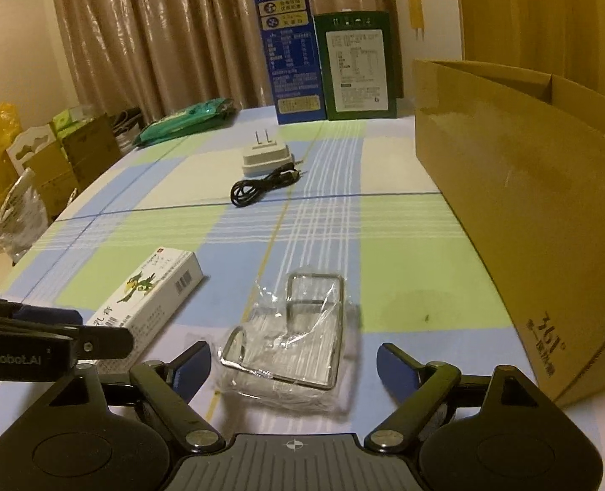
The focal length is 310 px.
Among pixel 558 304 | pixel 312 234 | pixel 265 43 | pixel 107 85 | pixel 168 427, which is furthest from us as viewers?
pixel 107 85

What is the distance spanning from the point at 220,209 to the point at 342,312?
0.745 ft

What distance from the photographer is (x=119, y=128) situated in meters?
1.261

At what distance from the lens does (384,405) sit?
14.1 centimetres

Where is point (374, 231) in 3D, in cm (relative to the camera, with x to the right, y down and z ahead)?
(6.1, -1.2, 26.3)

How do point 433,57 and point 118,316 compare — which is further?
point 433,57

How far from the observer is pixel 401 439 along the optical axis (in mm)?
54

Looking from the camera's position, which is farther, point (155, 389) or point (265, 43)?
point (265, 43)

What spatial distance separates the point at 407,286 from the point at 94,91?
206.3cm

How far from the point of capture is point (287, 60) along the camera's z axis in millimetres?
480

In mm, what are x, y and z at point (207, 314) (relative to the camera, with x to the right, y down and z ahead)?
(-67, 48, 211)

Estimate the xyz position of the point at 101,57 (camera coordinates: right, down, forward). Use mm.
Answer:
(-1137, -1122, 1306)

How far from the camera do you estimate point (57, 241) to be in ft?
1.171

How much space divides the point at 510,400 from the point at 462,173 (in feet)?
0.668

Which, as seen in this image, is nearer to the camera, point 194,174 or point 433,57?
point 194,174

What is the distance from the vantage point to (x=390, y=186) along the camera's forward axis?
32.2cm

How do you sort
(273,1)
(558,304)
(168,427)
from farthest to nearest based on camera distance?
(273,1)
(558,304)
(168,427)

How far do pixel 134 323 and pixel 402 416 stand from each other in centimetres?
17.8

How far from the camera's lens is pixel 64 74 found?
4.319 ft

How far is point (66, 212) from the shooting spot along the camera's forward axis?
42.8 cm

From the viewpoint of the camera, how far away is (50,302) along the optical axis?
24.6 centimetres

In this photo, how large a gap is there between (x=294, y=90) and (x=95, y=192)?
0.393m

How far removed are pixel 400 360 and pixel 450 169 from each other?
0.697ft
